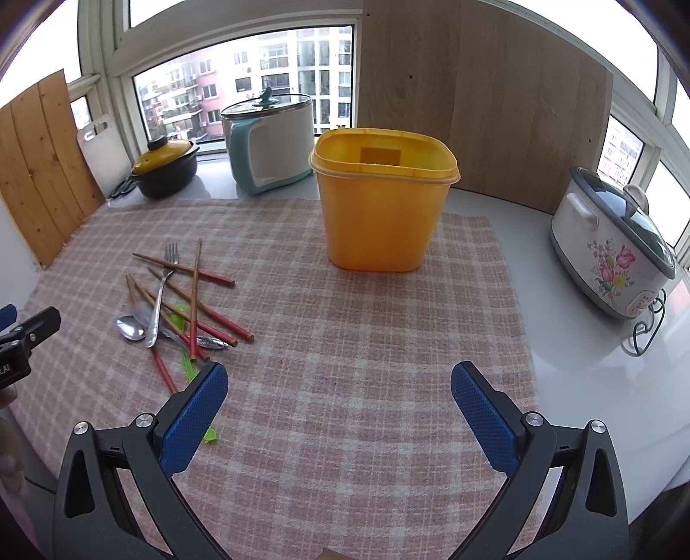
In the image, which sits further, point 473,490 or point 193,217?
point 193,217

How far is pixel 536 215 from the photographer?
0.44m

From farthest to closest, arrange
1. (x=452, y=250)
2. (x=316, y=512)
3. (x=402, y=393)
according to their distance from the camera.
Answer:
(x=452, y=250)
(x=402, y=393)
(x=316, y=512)

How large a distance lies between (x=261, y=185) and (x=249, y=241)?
12.3cm

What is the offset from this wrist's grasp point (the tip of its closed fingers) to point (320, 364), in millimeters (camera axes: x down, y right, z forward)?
(37, -20, 116)

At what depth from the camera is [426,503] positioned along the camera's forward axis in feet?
0.52

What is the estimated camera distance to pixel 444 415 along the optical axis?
208 millimetres

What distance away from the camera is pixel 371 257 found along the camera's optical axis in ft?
0.97

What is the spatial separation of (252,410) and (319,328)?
0.11 metres

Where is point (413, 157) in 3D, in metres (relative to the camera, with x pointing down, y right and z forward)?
(-0.159, 0.090, 0.290)

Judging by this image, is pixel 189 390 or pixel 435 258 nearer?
pixel 189 390

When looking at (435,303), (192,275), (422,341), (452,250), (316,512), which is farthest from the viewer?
(452,250)

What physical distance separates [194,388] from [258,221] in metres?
0.34

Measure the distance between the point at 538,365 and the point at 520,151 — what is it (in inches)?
15.92

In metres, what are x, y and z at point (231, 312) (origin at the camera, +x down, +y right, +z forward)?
(0.029, -0.122, 0.282)

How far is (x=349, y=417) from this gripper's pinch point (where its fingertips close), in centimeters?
11.4

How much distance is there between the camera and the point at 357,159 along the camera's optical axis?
0.30m

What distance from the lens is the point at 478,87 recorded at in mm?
323

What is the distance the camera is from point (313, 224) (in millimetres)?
377

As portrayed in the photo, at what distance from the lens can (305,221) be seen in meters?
0.38

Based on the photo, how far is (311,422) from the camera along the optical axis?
209 mm

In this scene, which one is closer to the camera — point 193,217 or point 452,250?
point 452,250

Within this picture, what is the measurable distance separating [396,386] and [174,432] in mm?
203

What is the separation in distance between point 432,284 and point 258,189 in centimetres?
32.0

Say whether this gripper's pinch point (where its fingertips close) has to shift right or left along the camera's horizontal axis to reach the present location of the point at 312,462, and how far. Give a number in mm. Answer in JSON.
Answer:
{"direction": "left", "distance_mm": 24}

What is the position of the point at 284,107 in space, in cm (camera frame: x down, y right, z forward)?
(-28.3, -8.7, 34.2)

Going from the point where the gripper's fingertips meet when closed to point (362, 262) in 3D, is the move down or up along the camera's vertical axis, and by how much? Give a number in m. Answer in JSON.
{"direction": "up", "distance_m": 0.065}
